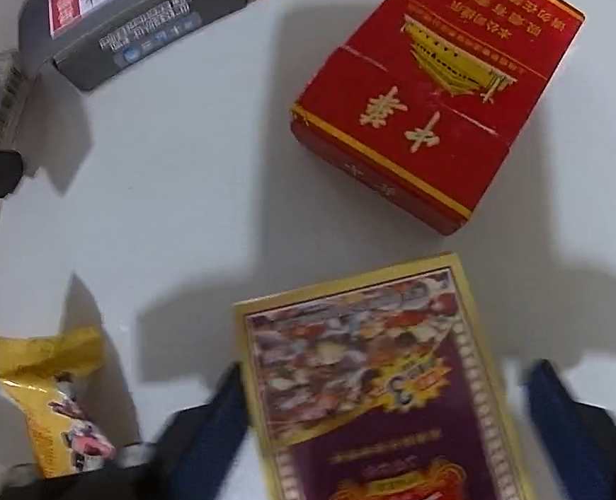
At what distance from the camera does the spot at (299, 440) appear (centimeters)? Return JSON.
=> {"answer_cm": 9.1}
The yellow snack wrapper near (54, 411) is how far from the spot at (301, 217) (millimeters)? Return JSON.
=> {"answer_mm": 96}
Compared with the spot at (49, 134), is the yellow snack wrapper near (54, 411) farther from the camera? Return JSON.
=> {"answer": false}
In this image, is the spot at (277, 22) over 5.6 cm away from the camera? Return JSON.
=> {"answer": true}
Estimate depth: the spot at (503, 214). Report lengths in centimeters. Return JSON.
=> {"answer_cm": 12.3}
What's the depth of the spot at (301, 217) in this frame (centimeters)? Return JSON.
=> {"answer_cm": 12.9}
